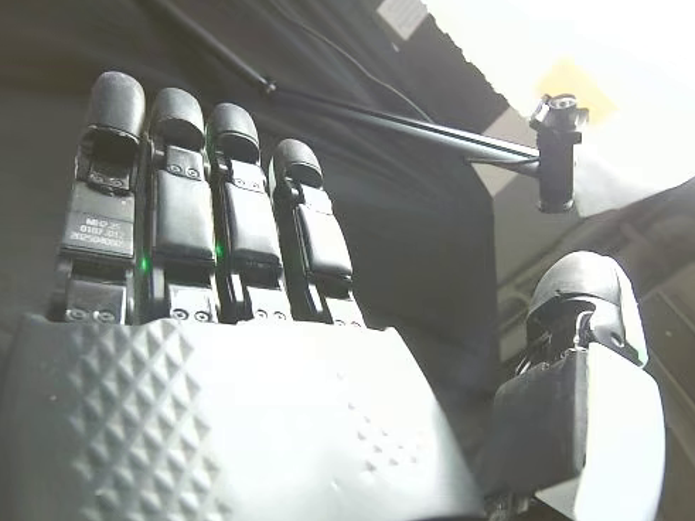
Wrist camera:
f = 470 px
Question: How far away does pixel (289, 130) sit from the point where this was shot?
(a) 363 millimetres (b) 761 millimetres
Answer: b

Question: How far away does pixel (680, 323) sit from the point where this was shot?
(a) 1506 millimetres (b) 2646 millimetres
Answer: a

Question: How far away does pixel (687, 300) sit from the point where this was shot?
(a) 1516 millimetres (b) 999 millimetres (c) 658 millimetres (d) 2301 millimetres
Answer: a

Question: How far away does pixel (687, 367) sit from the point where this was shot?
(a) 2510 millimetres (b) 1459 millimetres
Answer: b

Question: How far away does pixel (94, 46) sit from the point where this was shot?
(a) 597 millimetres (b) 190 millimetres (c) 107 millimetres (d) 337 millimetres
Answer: a

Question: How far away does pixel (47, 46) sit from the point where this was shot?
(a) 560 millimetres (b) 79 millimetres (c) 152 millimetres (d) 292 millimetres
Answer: a

